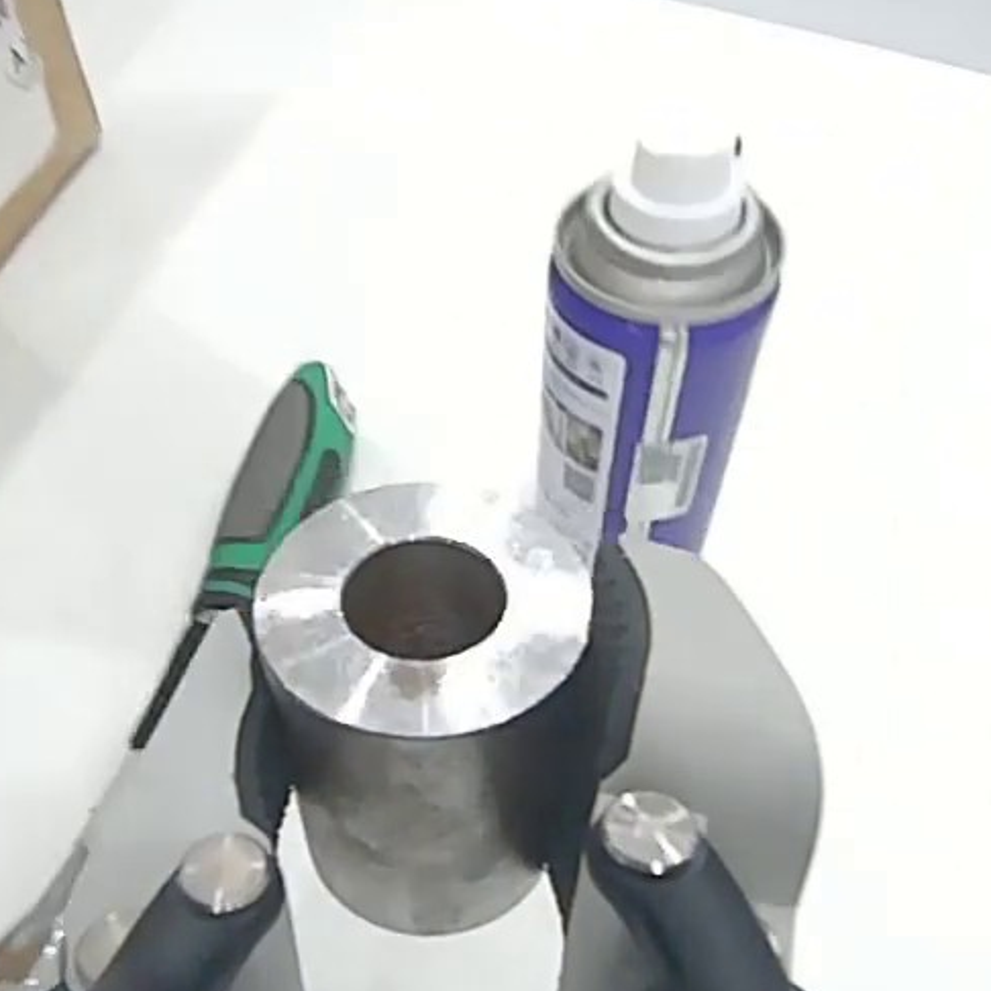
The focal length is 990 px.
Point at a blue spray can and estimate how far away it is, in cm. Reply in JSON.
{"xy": [655, 357], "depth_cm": 18.4}
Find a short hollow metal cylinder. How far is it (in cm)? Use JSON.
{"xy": [414, 784], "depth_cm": 10.2}
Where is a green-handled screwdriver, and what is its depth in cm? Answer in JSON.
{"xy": [270, 478], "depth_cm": 24.0}
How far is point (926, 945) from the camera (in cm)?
20.6
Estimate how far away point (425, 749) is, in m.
0.098
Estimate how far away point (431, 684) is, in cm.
10.2
